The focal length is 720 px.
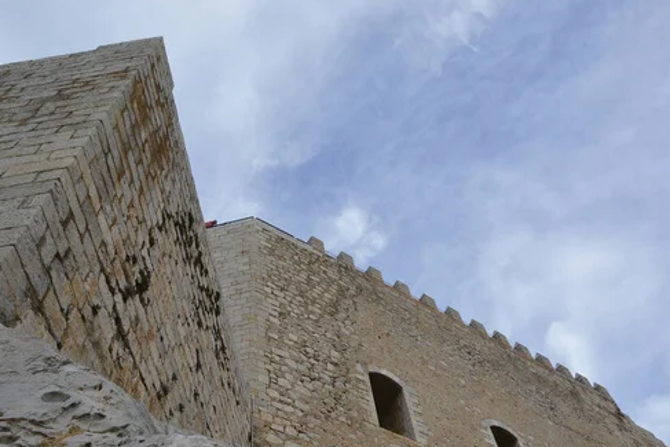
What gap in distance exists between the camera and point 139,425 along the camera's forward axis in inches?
74.0

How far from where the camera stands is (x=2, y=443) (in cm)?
165

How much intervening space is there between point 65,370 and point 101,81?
8.76ft

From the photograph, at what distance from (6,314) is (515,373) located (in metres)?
12.6

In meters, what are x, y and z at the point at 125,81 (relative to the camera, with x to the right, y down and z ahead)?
(-1.24, -0.84, 4.30)

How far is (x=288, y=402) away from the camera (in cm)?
855

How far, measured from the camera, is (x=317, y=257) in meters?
12.1

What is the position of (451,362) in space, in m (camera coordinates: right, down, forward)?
(2.03, 2.42, 12.35)

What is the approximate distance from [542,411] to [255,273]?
6523 mm

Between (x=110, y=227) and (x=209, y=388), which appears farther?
(x=209, y=388)

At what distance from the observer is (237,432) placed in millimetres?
6485

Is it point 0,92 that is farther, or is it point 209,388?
point 209,388

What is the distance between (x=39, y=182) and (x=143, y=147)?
3.78 ft

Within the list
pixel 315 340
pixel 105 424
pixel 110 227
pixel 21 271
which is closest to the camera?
pixel 105 424

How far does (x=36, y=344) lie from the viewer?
2220mm

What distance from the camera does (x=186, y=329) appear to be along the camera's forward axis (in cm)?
501

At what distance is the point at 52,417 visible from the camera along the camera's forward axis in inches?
72.1

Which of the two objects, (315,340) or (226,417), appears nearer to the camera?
(226,417)

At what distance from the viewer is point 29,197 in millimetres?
3166

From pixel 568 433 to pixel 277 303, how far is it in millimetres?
6789

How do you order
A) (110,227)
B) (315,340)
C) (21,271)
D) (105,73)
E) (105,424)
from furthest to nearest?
(315,340)
(105,73)
(110,227)
(21,271)
(105,424)

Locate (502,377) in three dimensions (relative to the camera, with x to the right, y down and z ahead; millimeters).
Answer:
(3171, 2911, 13381)

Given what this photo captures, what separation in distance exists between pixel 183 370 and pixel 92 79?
1.97 m
